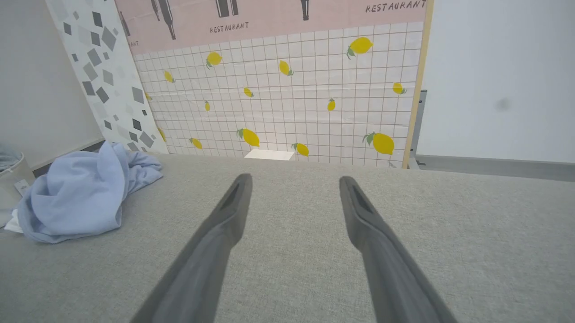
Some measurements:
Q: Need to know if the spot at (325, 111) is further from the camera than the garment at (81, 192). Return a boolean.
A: True
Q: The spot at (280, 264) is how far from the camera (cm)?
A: 22.7 centimeters
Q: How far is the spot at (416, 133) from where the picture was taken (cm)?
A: 87.4 centimeters
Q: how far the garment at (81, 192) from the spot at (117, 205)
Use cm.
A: 5.7 centimeters
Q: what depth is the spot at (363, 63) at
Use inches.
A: 27.7 inches
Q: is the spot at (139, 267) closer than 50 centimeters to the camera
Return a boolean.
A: True
